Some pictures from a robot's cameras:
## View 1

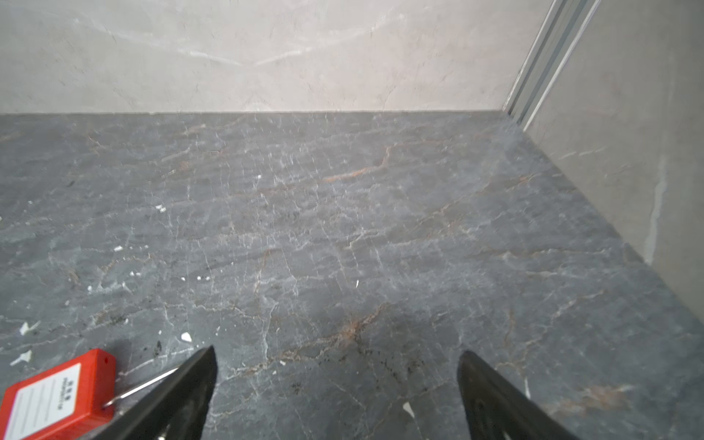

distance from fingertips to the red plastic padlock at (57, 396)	17.5 cm
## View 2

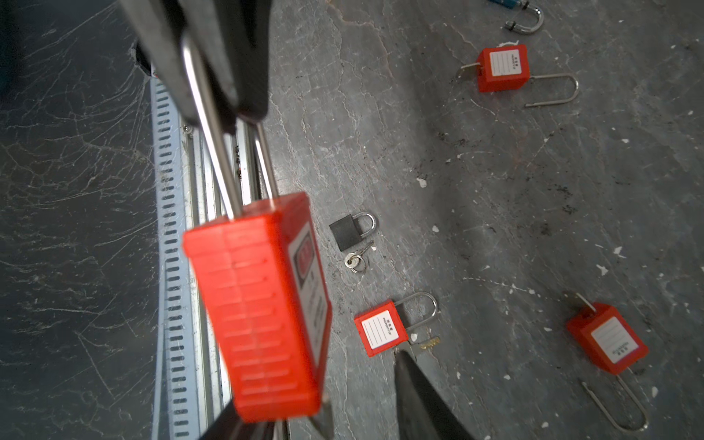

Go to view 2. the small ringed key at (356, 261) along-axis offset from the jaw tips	17.0 cm
